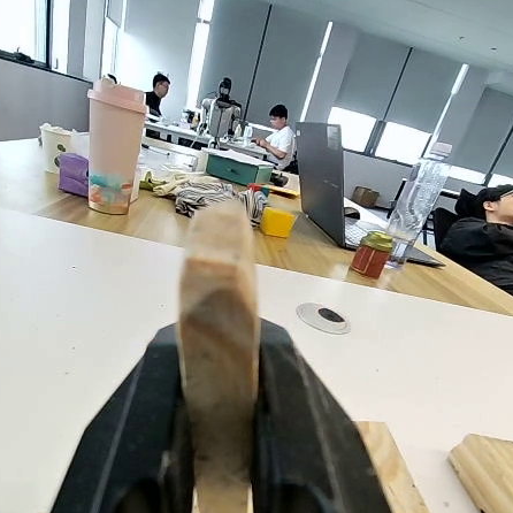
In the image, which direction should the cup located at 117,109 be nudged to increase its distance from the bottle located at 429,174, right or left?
left
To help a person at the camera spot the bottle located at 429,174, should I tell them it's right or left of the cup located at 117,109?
right
